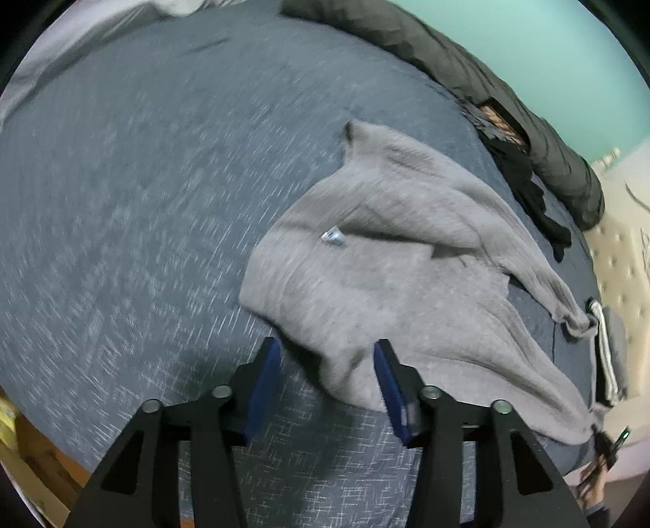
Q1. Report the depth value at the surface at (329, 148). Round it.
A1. 28 cm from the camera.

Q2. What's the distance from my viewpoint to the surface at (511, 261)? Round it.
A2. Roughly 32 cm.

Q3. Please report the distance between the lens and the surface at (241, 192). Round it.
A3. About 21 cm.

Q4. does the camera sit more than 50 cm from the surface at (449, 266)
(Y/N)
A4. N

